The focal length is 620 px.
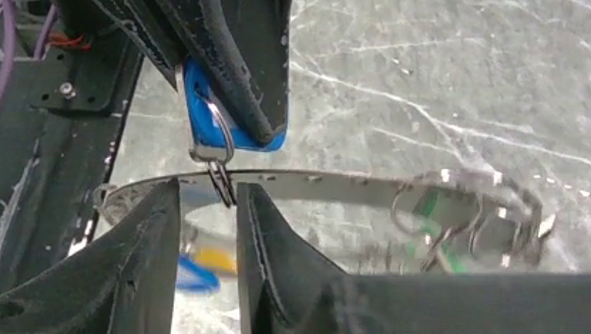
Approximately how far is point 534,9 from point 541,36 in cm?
2.6

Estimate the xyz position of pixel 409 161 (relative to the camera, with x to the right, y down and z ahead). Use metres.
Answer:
(0.077, -0.005, 0.435)

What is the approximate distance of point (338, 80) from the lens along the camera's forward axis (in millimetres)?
471

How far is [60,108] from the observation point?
1.542 feet

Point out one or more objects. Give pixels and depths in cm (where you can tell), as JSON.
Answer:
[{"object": "small split ring", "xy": [215, 168]}, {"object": "blue-tagged key", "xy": [201, 114], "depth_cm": 12.4}, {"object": "keyring", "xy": [329, 185]}]

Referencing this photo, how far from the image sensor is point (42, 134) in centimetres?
46.4

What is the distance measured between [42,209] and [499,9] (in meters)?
0.379

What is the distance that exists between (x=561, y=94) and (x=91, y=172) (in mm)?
342

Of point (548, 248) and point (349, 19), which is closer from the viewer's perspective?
point (548, 248)

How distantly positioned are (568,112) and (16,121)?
0.411 metres

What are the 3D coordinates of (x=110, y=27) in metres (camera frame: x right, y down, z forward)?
(-0.154, -0.116, 0.494)

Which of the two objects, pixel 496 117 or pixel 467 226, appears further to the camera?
pixel 496 117

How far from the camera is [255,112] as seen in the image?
132mm

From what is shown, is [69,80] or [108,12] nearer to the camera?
[108,12]

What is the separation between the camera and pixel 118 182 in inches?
17.51

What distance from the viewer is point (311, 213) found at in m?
0.423

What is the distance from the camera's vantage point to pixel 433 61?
47.2 centimetres

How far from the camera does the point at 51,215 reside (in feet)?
1.426
